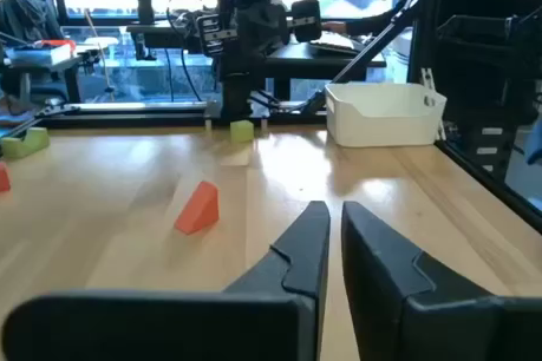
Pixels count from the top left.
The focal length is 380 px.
Between the light green block at (17, 148) and the red block at (200, 215), how far is it? In centimeters, please. Answer in a sentence.
The direct distance between the red block at (200, 215) and the light green block at (17, 148) works out to 37.4 centimetres.
Across, is the red block at (200, 215) bigger than 8 centimetres?
no
How long is the red block at (200, 215) please? In centimeters, please. Answer in a sentence.
The overall length of the red block at (200, 215) works out to 5.9 centimetres.
I want to know how far the light green block at (17, 148) is from the camera. In centimeters, please. Answer in a sentence.
The camera sees the light green block at (17, 148) at a depth of 58.5 centimetres.
